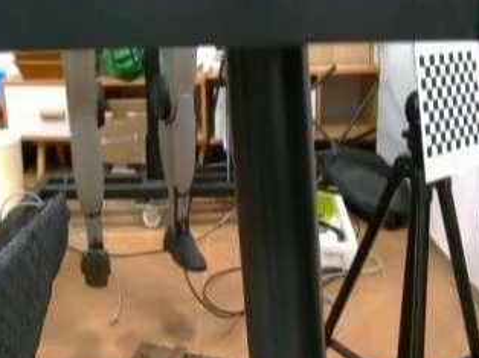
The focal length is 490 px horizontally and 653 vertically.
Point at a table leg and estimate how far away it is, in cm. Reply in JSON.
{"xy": [278, 297], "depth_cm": 28.1}
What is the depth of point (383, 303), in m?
1.537
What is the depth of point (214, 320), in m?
1.478
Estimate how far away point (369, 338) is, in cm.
139.8
